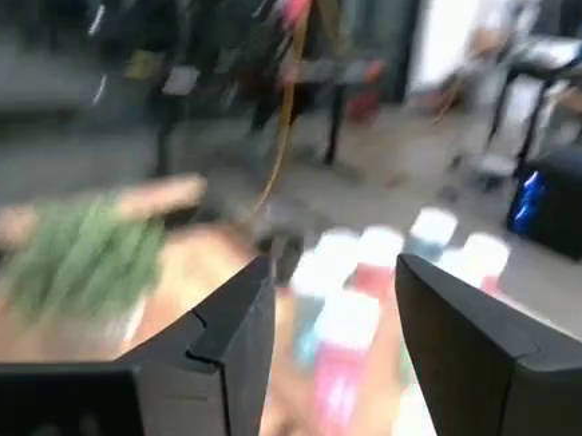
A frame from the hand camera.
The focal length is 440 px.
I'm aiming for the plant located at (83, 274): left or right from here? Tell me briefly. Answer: Left for the plant located at (83, 274).
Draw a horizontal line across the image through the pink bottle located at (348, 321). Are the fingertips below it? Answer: No.
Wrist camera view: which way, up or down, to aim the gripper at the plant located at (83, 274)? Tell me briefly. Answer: Down, toward the plant located at (83, 274).
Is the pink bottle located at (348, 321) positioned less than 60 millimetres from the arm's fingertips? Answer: No
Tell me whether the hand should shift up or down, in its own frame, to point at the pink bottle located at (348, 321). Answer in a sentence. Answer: Move down.
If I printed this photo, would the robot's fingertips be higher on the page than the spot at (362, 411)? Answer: Yes.
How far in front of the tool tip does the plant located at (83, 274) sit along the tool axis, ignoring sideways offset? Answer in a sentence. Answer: That'd be 235 millimetres.
